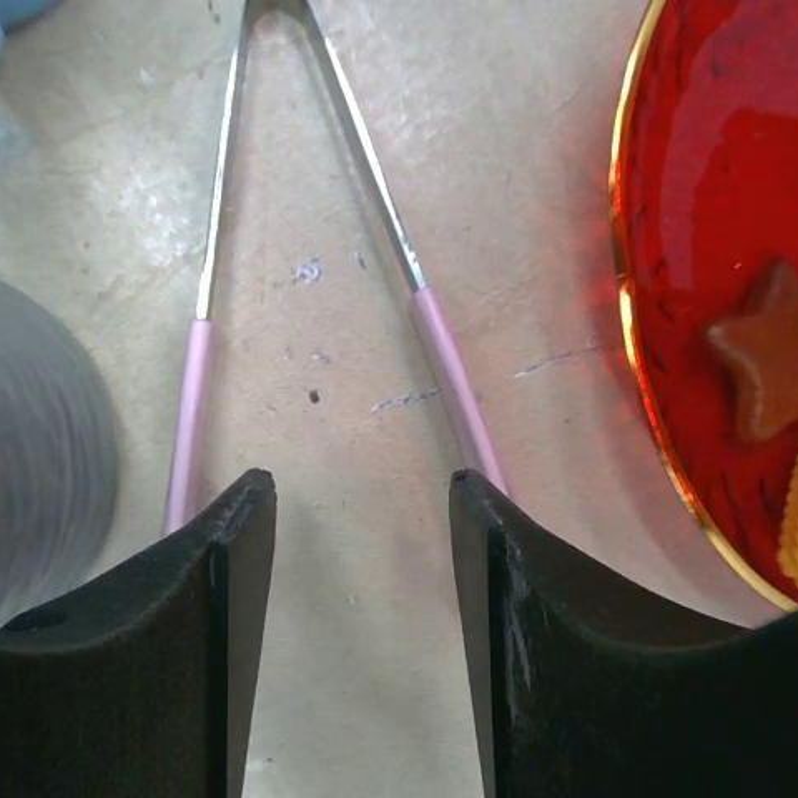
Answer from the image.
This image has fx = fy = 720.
Question: Which side of the frame should the arm head for if it wants to touch the brown star-shaped biscuit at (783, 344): left or right?
Answer: right

Question: If the gripper needs to reach the brown star-shaped biscuit, does it go right or left from the camera's viewpoint?
Answer: right

